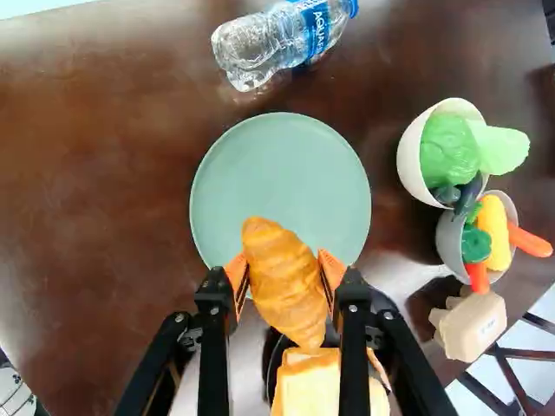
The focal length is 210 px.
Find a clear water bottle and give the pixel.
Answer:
[247, 52]

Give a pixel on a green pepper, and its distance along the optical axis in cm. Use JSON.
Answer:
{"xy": [476, 245], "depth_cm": 32.9}

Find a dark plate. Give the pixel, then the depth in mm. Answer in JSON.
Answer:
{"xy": [270, 357], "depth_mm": 293}

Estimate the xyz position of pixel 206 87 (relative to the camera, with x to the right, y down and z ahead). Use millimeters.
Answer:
(-97, -158, 250)

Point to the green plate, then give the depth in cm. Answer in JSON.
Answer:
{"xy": [282, 173], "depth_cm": 27.6}

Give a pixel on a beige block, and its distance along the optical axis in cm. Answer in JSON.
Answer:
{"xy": [473, 328], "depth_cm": 35.2}

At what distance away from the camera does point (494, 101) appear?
0.419 metres

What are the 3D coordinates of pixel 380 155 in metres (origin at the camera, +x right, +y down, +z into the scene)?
(0.154, -0.102, 0.339)

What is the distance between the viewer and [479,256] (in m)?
0.327

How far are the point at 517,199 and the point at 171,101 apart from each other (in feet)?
2.362

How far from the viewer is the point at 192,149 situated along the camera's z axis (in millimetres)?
251

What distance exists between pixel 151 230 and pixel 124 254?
0.038m

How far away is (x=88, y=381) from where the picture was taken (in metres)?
0.234

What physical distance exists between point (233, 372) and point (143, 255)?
20.3 cm

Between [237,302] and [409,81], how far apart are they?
0.427m

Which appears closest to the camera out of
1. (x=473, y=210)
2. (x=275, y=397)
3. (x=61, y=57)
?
(x=61, y=57)

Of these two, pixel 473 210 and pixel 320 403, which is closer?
pixel 320 403

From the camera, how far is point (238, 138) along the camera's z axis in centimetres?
25.1

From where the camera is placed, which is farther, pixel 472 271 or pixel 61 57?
pixel 472 271

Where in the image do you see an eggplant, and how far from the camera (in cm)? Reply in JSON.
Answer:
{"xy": [468, 193], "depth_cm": 29.9}

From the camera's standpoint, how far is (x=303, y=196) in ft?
0.947

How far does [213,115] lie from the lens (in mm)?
255

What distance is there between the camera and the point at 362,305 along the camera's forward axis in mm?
124
